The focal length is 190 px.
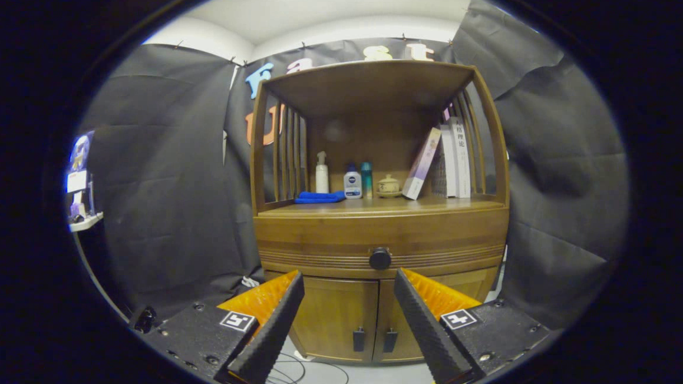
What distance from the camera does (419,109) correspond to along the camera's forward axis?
2.026 ft

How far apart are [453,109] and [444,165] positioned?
0.24 metres

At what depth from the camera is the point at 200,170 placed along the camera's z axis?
0.89m

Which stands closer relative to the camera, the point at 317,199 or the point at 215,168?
the point at 317,199

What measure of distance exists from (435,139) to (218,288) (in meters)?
1.45

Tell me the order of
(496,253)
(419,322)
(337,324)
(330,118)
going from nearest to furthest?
(419,322), (496,253), (337,324), (330,118)

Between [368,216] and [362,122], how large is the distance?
497 mm

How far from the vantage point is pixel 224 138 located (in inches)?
42.15

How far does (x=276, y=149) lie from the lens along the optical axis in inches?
19.35

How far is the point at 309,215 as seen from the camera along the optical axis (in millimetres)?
371

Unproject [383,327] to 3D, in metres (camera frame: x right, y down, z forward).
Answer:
(0.098, 0.376, 0.335)

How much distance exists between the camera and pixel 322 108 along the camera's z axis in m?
0.63

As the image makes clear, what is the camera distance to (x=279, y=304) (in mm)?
87

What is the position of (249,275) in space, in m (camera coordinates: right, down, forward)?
(-0.667, 0.678, 1.110)

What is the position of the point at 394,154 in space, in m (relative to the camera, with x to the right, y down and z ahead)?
(0.193, -0.162, 0.667)

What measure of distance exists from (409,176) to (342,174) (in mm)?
247

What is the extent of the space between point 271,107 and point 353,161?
0.78m

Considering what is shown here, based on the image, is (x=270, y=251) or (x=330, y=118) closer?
(x=270, y=251)

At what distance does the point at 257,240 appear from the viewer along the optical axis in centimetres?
38.7

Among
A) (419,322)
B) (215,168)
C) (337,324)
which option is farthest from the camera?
(215,168)

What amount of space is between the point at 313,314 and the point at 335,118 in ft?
2.49

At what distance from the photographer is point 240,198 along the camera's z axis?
1.09 meters

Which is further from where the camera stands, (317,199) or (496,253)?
(317,199)
